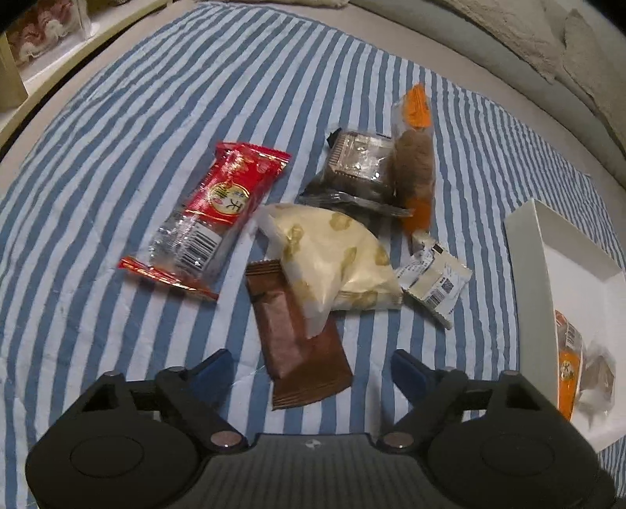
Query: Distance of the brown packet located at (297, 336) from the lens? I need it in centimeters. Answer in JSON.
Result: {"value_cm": 17.1}
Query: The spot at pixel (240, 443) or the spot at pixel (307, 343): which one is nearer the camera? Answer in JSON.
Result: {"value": "spot at pixel (240, 443)"}
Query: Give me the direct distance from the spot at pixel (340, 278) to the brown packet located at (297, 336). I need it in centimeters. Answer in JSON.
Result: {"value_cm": 4.3}
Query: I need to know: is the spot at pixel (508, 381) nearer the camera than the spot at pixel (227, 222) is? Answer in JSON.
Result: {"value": true}
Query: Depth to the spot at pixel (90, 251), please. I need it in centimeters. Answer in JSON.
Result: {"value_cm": 15.2}
